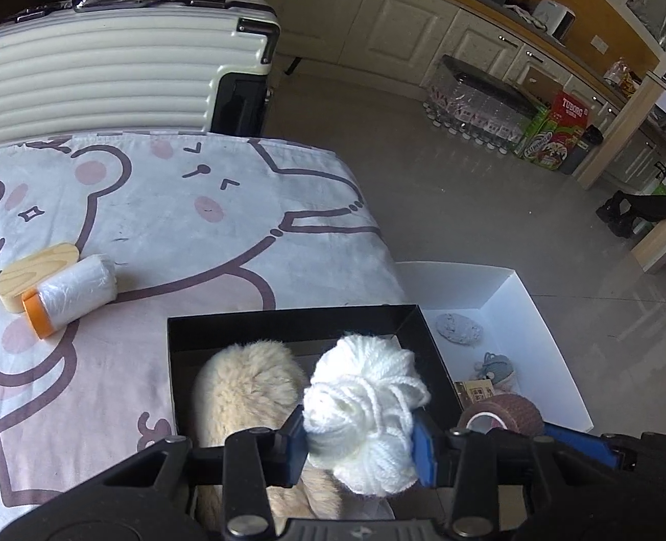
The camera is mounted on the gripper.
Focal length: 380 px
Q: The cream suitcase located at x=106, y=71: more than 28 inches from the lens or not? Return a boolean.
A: False
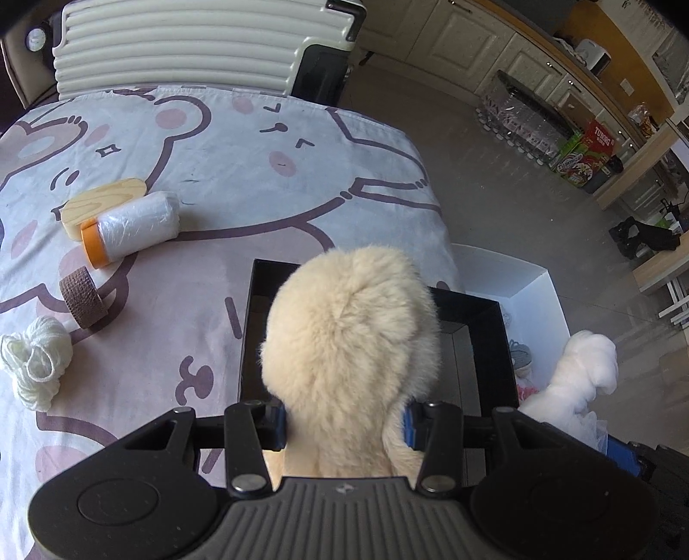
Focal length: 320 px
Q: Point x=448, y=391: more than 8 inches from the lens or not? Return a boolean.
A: True
